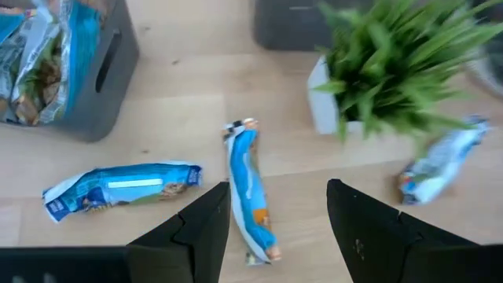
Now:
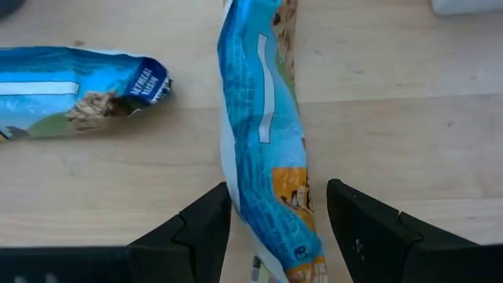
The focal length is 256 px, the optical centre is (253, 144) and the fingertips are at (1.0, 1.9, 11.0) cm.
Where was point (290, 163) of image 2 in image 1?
[260, 207]
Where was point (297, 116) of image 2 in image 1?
[261, 185]
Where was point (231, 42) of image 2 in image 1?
[234, 157]
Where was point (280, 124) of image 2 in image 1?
[255, 190]
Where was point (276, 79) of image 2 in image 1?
[251, 170]
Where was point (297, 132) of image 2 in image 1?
[261, 192]
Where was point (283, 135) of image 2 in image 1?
[256, 194]
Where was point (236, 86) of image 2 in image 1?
[238, 175]
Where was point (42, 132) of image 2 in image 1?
[138, 202]
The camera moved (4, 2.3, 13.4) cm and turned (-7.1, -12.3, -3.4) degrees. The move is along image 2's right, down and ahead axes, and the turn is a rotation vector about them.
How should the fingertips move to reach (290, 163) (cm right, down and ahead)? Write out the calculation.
Match in image 1: (260, 207)
Lens distortion: small, but there's too little parallax to triangulate reliably
Depth by eye ≈ 10.4 cm
Right of the camera = (x - centre x) · depth / focal length = (290 - 253) · 10.4 / 256 = 1.5 cm
Down from the camera = (y - centre y) · depth / focal length = (163 - 144) · 10.4 / 256 = 0.8 cm
From the fingertips = (right, down, depth) - fingertips = (1.5, 0.8, 10.4) - (1.0, 1.9, 11.0) = (0.5, -1.1, -0.6) cm
Is that point where the fingertips would close? maybe
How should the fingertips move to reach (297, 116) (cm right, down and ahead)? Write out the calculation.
Match in image 1: (261, 185)
Lens distortion: small
With the camera's turn undone = (261, 185) rotated by (7.1, 12.3, 3.4) degrees = (315, 156)
Parallax in y = 156 - 116 = 40 px
Pixels from centre = 156 - 144 = 12 px
Depth = (focal length · move down - pixels from centre · move ahead) / parallax = (256 · 2.3 - 12 · 13.4) / 40 = (588.8 - 160.8) / 40 = 428 / 40 = 10.7 cm
Right of the camera = (x - centre x) · depth / focal length = (297 - 253) · 10.7 / 256 = 1.8 cm
Down from the camera = (y - centre y) · depth / focal length = (116 - 144) · 10.7 / 256 = -1.2 cm
From the fingertips = (right, down, depth) - fingertips = (1.8, -1.2, 10.7) - (1.0, 1.9, 11.0) = (0.8, -3.1, -0.3) cm
Is that point where the fingertips would close? no
